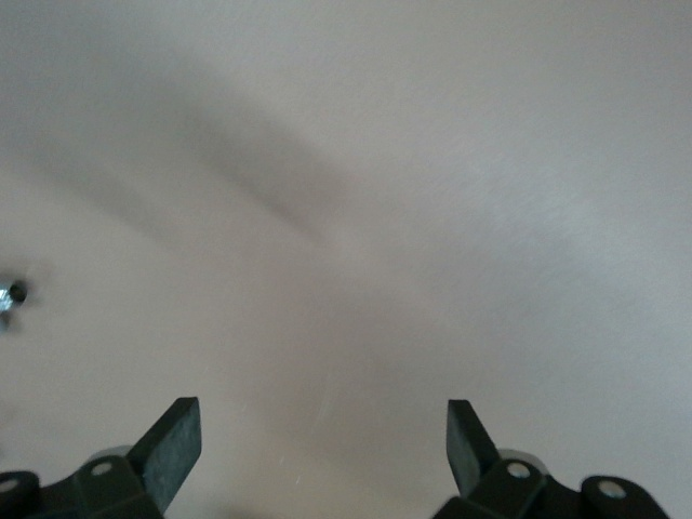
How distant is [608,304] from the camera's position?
0.938 ft

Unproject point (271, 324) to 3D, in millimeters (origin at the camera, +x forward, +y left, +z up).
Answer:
(285, 53, -41)

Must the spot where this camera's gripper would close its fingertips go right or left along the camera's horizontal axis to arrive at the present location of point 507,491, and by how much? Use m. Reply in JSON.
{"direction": "right", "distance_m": 0.047}

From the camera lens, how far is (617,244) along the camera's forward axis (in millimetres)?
269

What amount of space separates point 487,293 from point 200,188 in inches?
7.64

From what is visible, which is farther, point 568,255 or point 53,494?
point 568,255

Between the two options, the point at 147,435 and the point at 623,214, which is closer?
the point at 147,435

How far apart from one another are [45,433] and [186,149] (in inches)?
9.82

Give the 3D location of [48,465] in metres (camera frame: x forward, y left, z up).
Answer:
(0.328, 0.238, -0.159)

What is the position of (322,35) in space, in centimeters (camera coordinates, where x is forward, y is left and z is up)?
(21.8, 1.4, 12.0)

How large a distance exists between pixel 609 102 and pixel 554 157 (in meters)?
0.040

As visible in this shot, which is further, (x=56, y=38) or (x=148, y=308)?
(x=148, y=308)

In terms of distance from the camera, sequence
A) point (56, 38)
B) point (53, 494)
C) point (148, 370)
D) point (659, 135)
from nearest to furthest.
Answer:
point (53, 494)
point (56, 38)
point (659, 135)
point (148, 370)

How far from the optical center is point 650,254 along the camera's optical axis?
10.71 inches

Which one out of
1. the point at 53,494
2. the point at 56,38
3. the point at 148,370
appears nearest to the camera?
the point at 53,494

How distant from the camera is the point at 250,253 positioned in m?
0.264

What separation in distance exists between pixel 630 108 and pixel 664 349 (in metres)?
0.178

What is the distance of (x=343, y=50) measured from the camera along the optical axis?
22.1 cm

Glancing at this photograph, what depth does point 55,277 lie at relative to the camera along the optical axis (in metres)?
0.267

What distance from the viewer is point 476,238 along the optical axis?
0.868 ft

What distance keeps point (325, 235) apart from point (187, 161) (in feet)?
0.299

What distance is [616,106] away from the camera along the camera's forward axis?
23.6 cm

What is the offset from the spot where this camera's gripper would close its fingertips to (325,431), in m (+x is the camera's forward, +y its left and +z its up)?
(0.158, 0.008, -0.067)

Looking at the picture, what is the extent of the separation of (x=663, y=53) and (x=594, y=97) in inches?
1.55

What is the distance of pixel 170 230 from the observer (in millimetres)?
257

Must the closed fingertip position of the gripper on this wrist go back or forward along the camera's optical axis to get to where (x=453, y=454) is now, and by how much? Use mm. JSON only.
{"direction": "back", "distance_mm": 26}

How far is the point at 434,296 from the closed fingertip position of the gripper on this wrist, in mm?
139
